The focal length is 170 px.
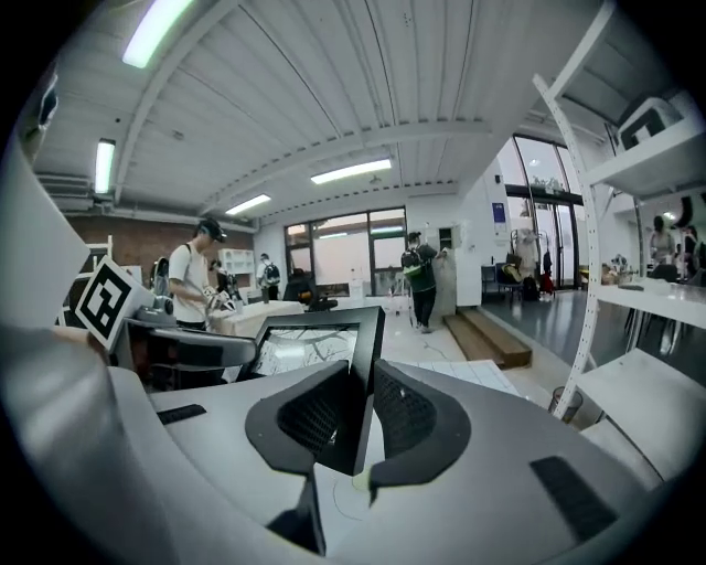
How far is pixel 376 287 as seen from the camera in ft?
13.818

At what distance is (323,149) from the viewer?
1909mm

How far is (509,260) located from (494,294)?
0.862 metres

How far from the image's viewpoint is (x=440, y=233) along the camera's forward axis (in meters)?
3.064

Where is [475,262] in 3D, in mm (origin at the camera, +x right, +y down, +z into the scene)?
(2169, -370, 2825)

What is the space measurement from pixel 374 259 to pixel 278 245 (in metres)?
2.864

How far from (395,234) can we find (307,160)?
256.5 cm

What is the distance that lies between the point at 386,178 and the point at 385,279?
2.323m

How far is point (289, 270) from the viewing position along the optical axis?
15.860 ft

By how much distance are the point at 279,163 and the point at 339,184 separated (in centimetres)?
140.7

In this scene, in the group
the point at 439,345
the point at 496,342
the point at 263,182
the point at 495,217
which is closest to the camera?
the point at 496,342

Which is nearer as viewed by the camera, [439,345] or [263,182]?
[439,345]

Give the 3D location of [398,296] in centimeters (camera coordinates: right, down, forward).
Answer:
(84.3, 34.2, 378.6)

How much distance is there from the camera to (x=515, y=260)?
2910mm

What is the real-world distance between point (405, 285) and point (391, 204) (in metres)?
1.956

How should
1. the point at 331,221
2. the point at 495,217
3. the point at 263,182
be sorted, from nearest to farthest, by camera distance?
the point at 263,182 < the point at 495,217 < the point at 331,221

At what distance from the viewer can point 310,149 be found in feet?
6.433

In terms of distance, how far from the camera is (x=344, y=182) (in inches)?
125.07

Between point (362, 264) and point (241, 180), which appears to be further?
point (362, 264)

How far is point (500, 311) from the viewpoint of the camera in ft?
8.105

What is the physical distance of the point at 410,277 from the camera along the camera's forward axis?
2.620m

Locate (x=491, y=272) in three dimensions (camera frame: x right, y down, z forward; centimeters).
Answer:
(263.7, -19.3, 291.8)

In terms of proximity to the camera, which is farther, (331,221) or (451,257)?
(331,221)
